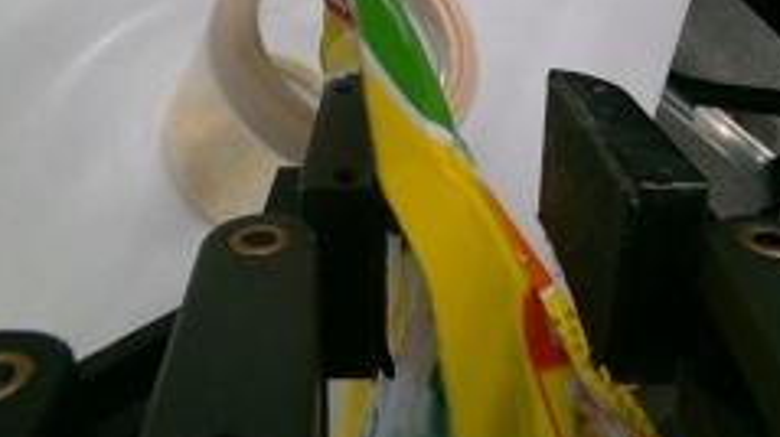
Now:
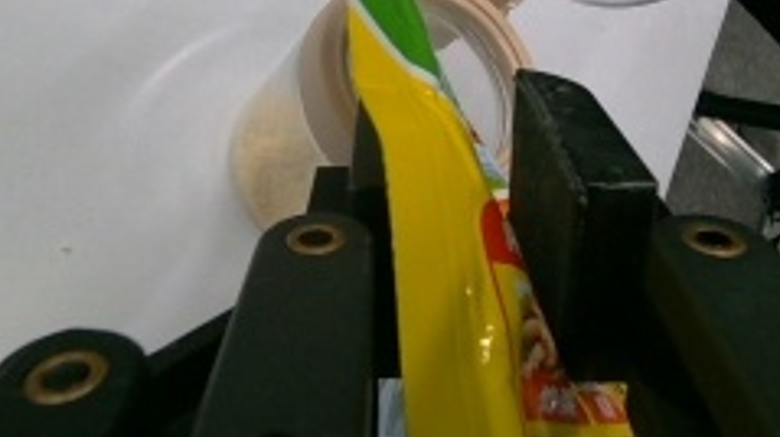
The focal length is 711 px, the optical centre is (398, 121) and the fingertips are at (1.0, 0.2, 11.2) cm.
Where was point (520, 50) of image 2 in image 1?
[455, 9]
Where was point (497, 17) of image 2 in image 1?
out of view
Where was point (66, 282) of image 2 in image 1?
out of view
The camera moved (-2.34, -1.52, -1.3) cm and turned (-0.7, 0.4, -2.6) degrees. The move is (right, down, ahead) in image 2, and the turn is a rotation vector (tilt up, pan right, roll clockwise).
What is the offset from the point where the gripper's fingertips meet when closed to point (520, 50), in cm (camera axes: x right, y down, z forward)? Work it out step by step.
Same point in image 1: (455, 9)
Lens distortion: small
With the camera's turn undone = (455, 9) rotated by (0.7, -0.4, 2.6) degrees = (455, 3)
Parallax in x = 455 - 520 = -65 px
Pixels from centre = 455 - 398 = 57 px
Depth = (focal length * move right - pixels from centre * move ahead) / parallax = (711 * (-2.34) - 57 * (-1.3)) / (-65) = (-1663.74 - (-74.1)) / (-65) = -1589.64 / (-65) = 24.5 cm
Right of the camera = (x - centre x) * depth / focal length = (520 - 398) * 24.5 / 711 = 4.2 cm
Down from the camera = (y - centre y) * depth / focal length = (50 - 121) * 24.5 / 711 = -2.4 cm
Offset = (right, down, depth) - fingertips = (4.2, -2.4, 24.5) - (1.0, 0.2, 11.2) = (3.2, -2.6, 13.3) cm
Between the fingers? no
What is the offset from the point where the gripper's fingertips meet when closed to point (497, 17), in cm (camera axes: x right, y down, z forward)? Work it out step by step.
Same point in image 1: out of view, so can't triangulate
Estimated depth ~ 24.0 cm
Right of the camera = (x - centre x) * depth / focal length = (497 - 398) * 24.0 / 711 = 3.3 cm
Down from the camera = (y - centre y) * depth / focal length = (17 - 121) * 24.0 / 711 = -3.5 cm
Offset = (right, down, depth) - fingertips = (3.3, -3.5, 24.0) - (1.0, 0.2, 11.2) = (2.3, -3.7, 12.8) cm
Between the fingers? no
